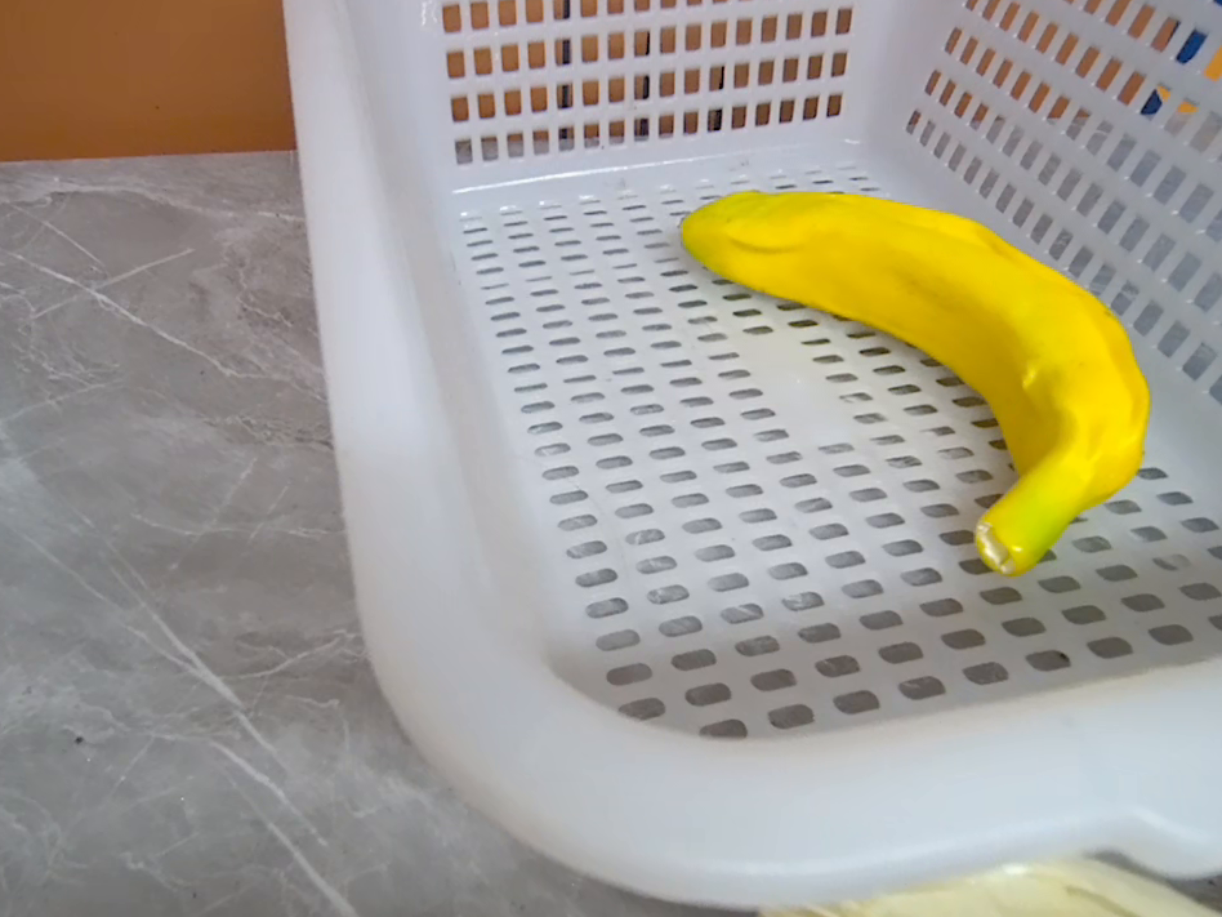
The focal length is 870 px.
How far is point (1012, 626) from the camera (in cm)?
21.1
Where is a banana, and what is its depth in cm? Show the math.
Location: (915, 274)
Opposite edges: (815, 194), (1105, 498)
Span in the image = sqrt((1105 - 815)**2 + (498 - 194)**2) = 420 px
Real span ~ 12.4 cm
Distance from the camera = focal length * real span / span in the image = 870 * 12.4 / 420 = 25.7 cm
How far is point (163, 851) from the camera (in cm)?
18.3
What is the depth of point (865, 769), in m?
0.075
